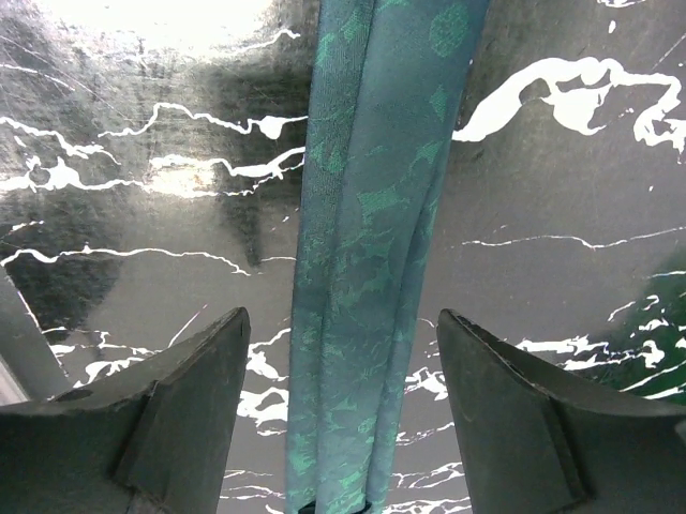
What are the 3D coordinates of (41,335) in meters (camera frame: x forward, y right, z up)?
(0.173, -0.127, -0.031)

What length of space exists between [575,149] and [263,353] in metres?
0.148

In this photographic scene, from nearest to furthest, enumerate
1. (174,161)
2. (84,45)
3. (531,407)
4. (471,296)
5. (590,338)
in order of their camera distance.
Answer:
1. (531,407)
2. (84,45)
3. (174,161)
4. (471,296)
5. (590,338)

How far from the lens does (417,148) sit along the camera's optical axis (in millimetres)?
126

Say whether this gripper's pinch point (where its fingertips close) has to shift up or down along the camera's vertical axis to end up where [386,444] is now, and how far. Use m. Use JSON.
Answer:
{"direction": "down", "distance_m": 0.076}

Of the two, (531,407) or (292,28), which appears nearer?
(531,407)

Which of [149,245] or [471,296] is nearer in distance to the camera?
[149,245]

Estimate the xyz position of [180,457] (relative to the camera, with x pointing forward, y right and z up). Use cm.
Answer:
(8.7, -3.5, -4.1)

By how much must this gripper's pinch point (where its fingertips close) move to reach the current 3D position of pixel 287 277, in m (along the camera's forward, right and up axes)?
(0.016, -0.022, 0.013)

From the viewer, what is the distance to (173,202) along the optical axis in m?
0.143

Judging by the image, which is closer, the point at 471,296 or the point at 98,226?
the point at 98,226

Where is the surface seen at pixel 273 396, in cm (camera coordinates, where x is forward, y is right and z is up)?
(20.8, -3.6, -6.7)

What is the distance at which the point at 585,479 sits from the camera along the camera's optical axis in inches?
2.37

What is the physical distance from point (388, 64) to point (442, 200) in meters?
0.054

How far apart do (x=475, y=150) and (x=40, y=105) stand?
0.134 meters

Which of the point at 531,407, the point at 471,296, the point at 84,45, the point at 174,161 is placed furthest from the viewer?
the point at 471,296

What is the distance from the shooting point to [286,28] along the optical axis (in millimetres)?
115

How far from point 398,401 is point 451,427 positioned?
0.057m

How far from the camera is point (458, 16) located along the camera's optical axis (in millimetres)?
110

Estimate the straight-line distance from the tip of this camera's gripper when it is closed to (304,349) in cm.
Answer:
3.4

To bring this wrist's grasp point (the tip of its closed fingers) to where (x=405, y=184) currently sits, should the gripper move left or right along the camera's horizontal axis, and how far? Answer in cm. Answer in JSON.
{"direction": "right", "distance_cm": 2.0}

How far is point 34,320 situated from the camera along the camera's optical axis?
0.551ft

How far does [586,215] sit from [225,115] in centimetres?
13.5

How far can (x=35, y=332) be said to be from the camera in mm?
172

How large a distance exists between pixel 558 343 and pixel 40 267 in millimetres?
223

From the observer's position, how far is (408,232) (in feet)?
0.468

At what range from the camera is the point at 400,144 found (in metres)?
0.125
